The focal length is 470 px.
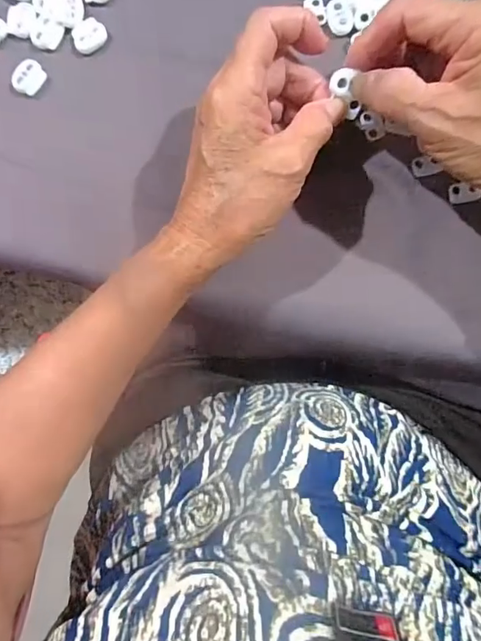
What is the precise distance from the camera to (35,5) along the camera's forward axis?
29.9 cm

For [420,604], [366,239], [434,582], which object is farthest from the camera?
[366,239]

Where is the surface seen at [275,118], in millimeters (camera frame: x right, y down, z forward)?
(20, -119, 273)

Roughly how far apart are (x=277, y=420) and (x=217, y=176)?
0.529 feet

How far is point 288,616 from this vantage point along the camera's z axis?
0.198 meters

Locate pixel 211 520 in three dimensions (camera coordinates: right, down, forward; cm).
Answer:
(-1.8, 11.9, 28.4)

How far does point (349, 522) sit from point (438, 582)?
4.8 cm

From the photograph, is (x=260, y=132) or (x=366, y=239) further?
(x=366, y=239)

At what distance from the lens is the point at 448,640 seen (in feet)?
0.660

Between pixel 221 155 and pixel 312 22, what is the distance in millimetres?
85

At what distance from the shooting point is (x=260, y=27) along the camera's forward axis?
22.7 centimetres

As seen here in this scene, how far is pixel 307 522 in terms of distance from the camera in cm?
25.7

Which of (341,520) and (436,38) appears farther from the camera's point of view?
(341,520)

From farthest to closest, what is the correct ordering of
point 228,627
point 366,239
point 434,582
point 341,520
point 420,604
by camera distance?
point 366,239 > point 341,520 > point 434,582 > point 420,604 > point 228,627

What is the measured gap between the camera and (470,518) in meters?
0.289

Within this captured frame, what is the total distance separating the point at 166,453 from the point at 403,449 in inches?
6.29

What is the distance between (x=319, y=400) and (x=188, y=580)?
0.496 feet

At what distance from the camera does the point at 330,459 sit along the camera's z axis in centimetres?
28.4

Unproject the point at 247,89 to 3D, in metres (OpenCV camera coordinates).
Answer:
(0.003, -0.113, 0.226)

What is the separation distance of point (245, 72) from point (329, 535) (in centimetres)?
23.8

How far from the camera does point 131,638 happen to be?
19.0cm

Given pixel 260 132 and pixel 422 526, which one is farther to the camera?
pixel 422 526

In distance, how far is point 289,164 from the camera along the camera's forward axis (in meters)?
0.232
